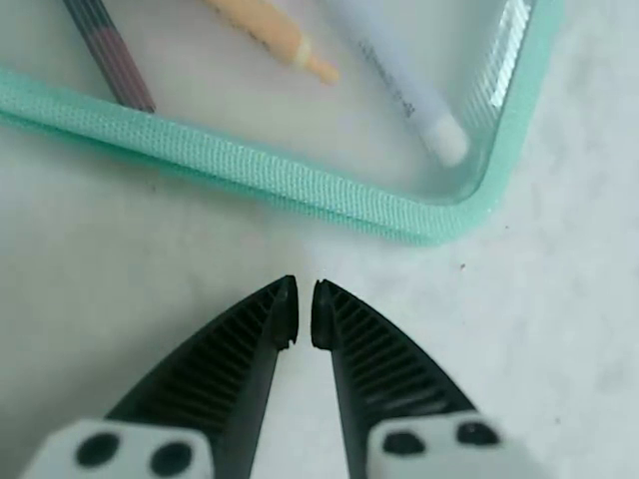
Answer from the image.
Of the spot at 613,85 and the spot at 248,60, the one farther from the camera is the spot at 613,85.
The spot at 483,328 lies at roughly 184mm from the camera.
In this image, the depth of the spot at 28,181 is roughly 150mm.
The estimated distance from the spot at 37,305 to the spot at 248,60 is 110mm.
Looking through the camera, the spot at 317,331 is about 134mm away.
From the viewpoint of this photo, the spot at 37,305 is 147mm away.
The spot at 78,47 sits 153mm from the camera.
